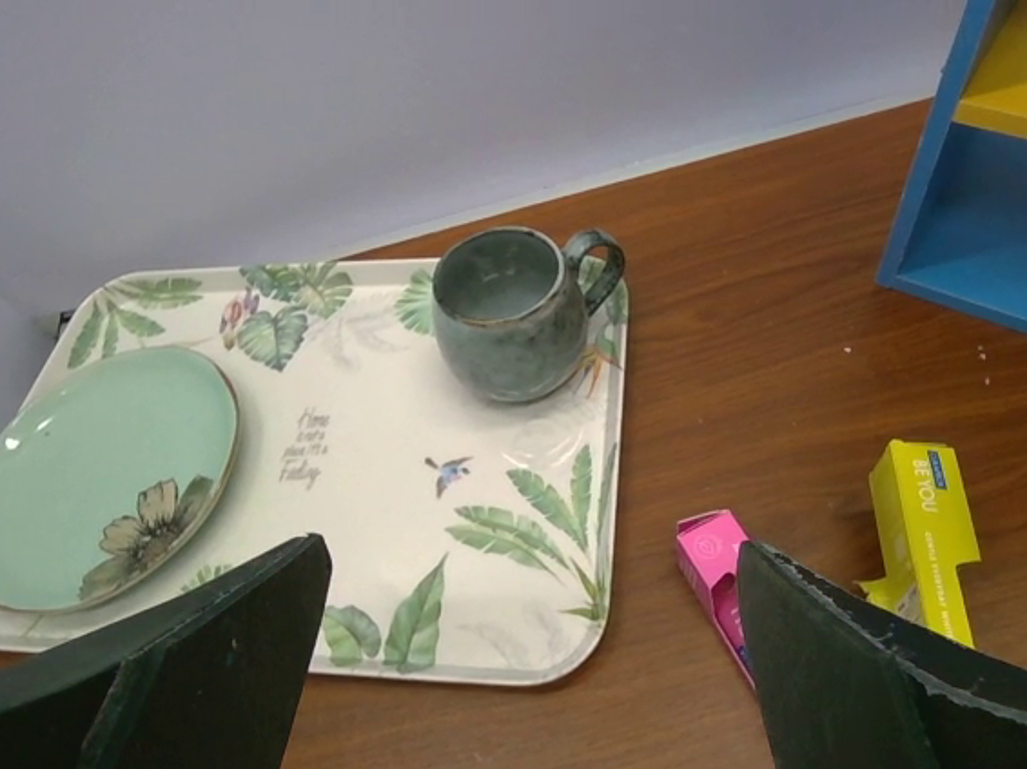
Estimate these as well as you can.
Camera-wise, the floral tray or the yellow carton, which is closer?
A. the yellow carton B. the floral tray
A
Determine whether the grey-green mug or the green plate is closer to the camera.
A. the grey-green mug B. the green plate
A
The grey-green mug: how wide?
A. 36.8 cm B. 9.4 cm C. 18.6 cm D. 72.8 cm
B
